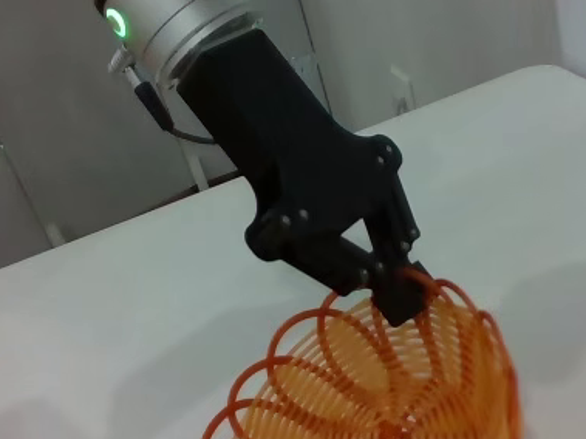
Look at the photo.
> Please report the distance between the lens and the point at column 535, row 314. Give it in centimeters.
Around 57.0 centimeters.
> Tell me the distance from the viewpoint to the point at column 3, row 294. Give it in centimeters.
Around 74.3 centimeters.
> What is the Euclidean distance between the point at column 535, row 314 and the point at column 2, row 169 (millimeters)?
Around 1668 millimeters.
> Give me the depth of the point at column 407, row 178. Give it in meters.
Around 0.752 meters.
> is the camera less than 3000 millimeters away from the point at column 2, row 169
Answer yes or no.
Yes.
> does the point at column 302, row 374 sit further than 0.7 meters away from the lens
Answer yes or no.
No.
